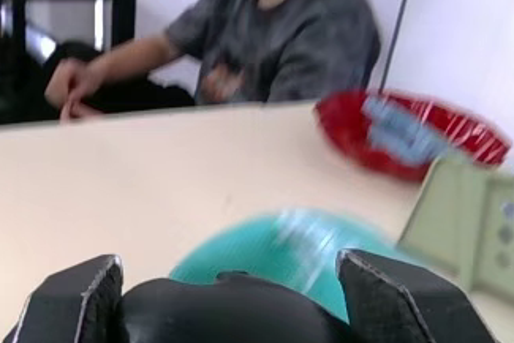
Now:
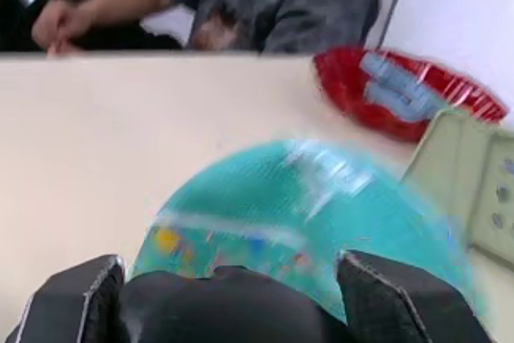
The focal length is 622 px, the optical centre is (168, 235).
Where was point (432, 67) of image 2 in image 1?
[434, 106]
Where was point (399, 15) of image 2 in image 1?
[398, 55]
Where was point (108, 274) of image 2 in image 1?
on the gripper
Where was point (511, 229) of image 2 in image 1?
out of view
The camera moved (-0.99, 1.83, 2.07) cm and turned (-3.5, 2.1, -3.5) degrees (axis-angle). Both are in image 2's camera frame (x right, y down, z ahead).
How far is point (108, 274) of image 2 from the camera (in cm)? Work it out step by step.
Match in image 1: it moves with the camera, so can't triangulate
Depth ≈ 8.6 cm
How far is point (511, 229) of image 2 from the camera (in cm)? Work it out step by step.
Match in image 1: out of view, so can't triangulate
Depth ≈ 48.7 cm
